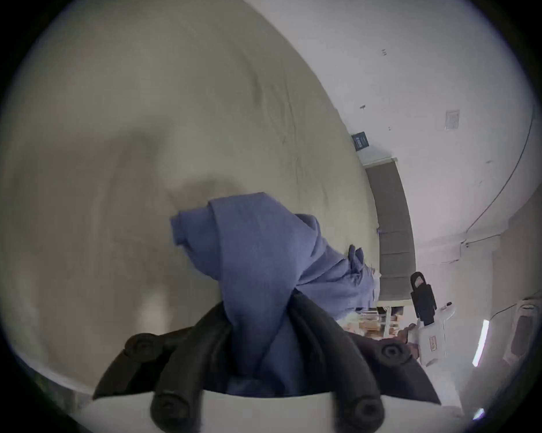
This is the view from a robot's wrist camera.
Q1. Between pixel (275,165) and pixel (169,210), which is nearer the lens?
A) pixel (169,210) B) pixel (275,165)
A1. A

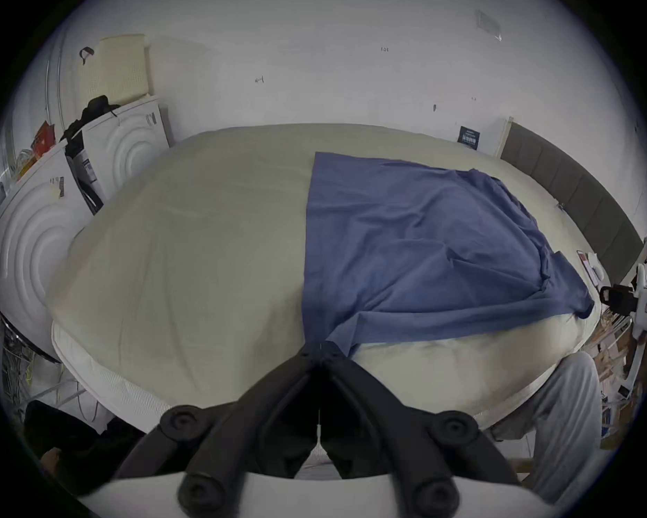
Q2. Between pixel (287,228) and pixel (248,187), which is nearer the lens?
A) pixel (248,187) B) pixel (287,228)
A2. B

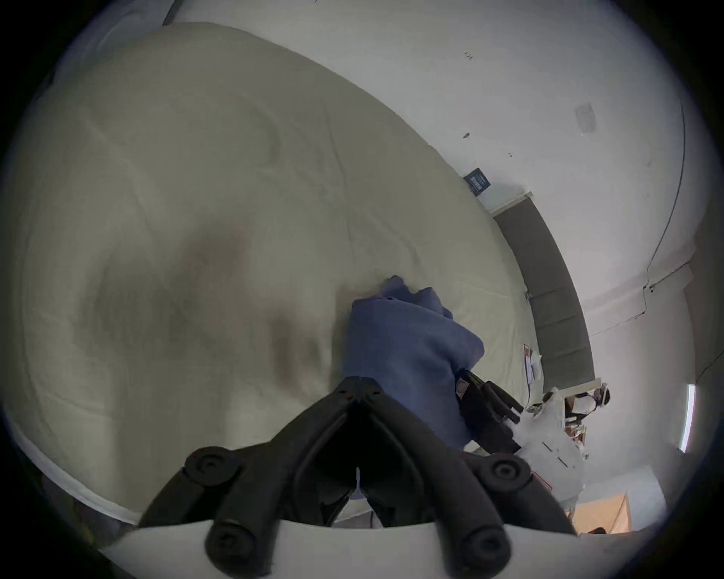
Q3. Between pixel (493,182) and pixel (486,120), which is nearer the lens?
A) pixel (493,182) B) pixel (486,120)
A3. B

